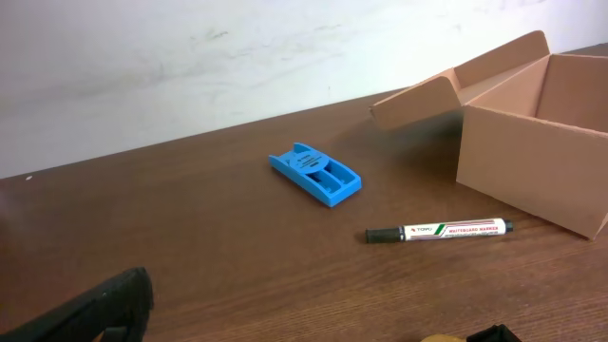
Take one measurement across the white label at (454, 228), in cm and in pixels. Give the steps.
Real span: about 9.5 cm
Edges: (405, 232), (504, 226)
Span in pixels = sqrt((504 - 405)^2 + (232 - 226)^2) = 99 px
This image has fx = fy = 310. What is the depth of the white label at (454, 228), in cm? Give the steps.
Depth = focal length * real span / span in pixels = 310 * 9.5 / 99 = 29.7 cm
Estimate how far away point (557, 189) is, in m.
0.28
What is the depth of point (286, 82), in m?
0.59
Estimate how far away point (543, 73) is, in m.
0.40
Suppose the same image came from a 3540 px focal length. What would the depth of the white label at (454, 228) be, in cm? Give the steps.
Depth = focal length * real span / span in pixels = 3540 * 9.5 / 99 = 339.7 cm
